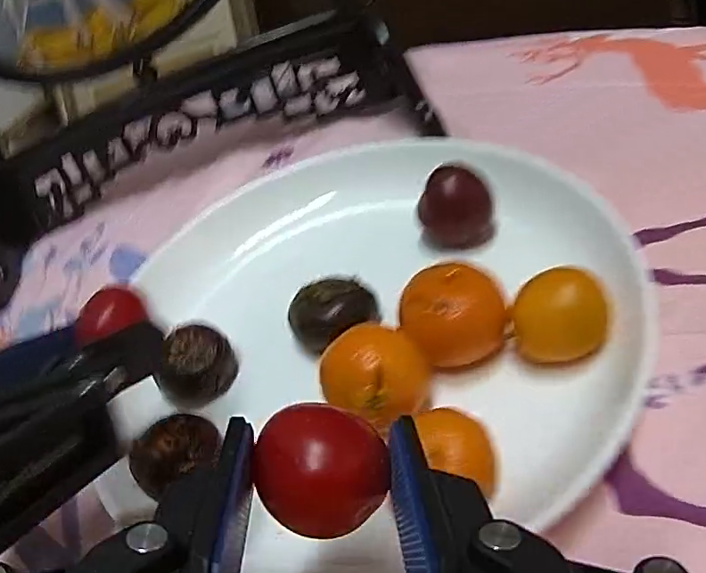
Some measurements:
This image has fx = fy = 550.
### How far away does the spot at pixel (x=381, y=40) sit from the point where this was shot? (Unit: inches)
14.4 in.

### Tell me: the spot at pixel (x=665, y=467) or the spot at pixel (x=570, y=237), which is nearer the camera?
The spot at pixel (x=665, y=467).

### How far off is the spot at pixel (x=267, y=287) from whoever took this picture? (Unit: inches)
11.7 in.

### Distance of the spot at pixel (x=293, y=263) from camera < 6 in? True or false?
False.

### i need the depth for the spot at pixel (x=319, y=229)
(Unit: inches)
12.6 in.

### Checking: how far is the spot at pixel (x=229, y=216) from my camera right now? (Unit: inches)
12.6 in.

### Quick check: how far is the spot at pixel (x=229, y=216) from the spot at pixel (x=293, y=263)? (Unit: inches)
2.0 in.

